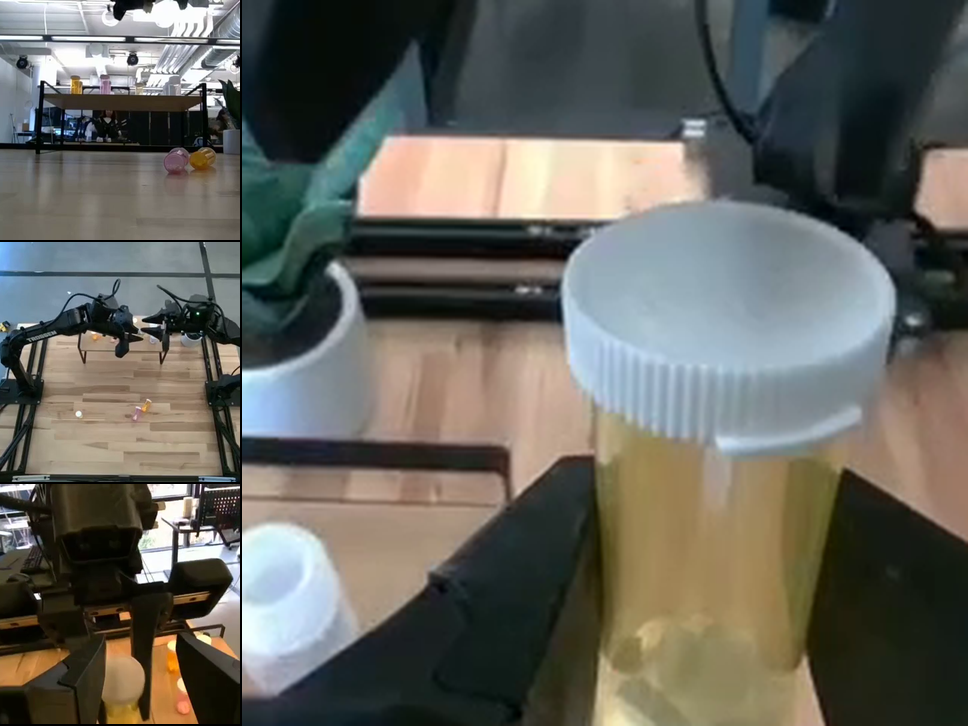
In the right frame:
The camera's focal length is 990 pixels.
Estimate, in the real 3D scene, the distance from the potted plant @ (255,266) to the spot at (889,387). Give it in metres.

0.357 m

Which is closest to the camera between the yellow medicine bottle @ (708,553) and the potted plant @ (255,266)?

the yellow medicine bottle

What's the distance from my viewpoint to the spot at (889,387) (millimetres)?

578 mm

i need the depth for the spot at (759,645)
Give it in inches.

3.8 in

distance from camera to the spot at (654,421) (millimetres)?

82 mm

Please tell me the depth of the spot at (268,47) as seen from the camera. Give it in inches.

3.9 in

